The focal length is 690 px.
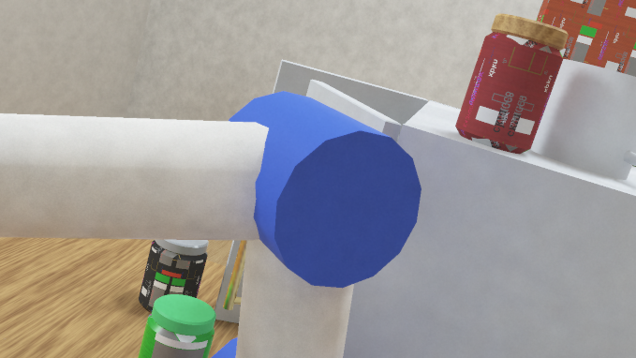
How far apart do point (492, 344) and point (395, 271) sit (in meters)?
0.09

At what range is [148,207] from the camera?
0.39 m

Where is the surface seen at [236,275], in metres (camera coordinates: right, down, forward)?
(-0.086, 0.101, 0.721)

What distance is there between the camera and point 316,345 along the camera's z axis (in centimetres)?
43.3

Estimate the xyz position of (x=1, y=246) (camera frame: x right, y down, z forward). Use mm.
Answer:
(-466, 99, 1004)

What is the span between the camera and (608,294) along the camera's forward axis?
52.0 cm

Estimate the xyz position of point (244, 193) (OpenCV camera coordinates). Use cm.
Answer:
(-4.2, 0.8, 39.4)

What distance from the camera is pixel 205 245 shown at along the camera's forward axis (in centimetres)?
93.6

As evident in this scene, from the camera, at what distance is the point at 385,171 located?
39.5 centimetres

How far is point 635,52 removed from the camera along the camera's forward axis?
2.591 feet

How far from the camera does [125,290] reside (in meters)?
0.98

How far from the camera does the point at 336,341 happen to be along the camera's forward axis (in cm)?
44.4

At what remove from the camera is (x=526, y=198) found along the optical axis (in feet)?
1.71

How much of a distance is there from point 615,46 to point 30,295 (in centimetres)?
77.9

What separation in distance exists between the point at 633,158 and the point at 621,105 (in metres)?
0.05
